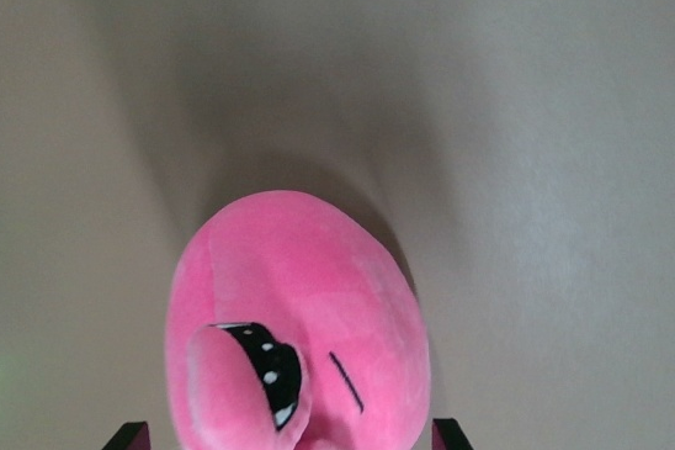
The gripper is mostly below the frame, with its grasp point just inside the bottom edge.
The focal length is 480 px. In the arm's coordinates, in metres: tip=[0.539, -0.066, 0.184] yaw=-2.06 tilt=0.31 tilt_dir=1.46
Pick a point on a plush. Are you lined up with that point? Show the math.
Plush: at (299, 358)
Where the gripper would land: (334, 356)
Offset right in the picture ≈ -0.010 m
Offset up in the picture ≈ 0.007 m
Picture right, in the arm's axes = (cos(yaw), sin(yaw)) = (cos(-2.06), sin(-2.06)) = (-0.470, -0.883)
Picture up, in the arm's axes = (-sin(yaw), cos(yaw)) = (0.883, -0.470)
Move = offset right * picture right + offset up * picture up = -0.010 * (-0.470, -0.883) + 0.007 * (0.883, -0.470) = (0.011, 0.006) m
New position = tip + move = (0.539, -0.066) + (0.011, 0.006) = (0.550, -0.060) m
Length of the move = sqrt(0.011^2 + 0.006^2) = 0.013 m
Lined up (within 0.02 m)? 0.013 < 0.02, so yes
